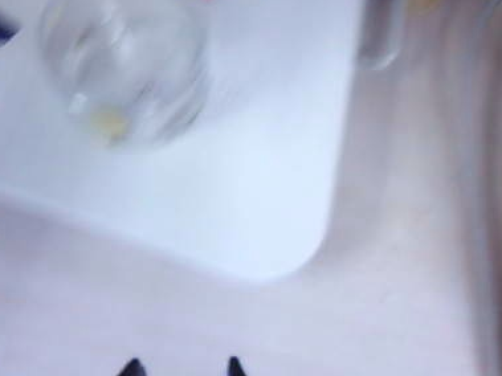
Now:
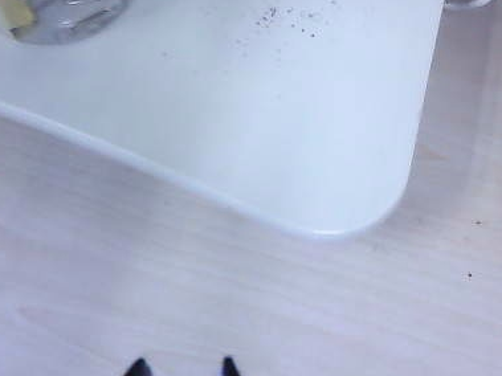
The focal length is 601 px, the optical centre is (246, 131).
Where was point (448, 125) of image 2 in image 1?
[364, 166]
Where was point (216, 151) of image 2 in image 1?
[167, 212]
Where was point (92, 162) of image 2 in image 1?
[60, 221]
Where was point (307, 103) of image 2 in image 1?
[241, 165]
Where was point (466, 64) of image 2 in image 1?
[378, 111]
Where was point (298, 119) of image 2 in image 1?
[234, 179]
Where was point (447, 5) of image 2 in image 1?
[358, 63]
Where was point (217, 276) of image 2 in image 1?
[175, 313]
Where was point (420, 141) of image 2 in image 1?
[341, 181]
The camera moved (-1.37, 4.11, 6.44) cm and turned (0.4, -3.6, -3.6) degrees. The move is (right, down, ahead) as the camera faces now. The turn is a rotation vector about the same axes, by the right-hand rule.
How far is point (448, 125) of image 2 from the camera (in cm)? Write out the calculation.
In image 1: (364, 166)
Lens distortion: small
With the camera's turn undone = (364, 166) rotated by (-0.4, 3.6, 3.6) degrees = (401, 179)
Parallax in y = 179 - 125 = 54 px
Pixels from centre = 179 - 131 = 48 px
Depth = (focal length * move down - pixels from centre * move ahead) / parallax = (601 * 4.11 - 48 * 6.44) / 54 = (2470.11 - 309.12) / 54 = 2160.99 / 54 = 40.0 cm
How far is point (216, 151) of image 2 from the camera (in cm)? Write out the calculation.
In image 1: (167, 212)
Lens distortion: small
With the camera's turn undone = (167, 212) rotated by (-0.4, 3.6, 3.6) degrees = (200, 212)
Parallax in y = 212 - 151 = 61 px
Pixels from centre = 212 - 131 = 81 px
Depth = (focal length * move down - pixels from centre * move ahead) / parallax = (601 * 4.11 - 81 * 6.44) / 61 = (2470.11 - 521.64) / 61 = 1948.47 / 61 = 31.9 cm
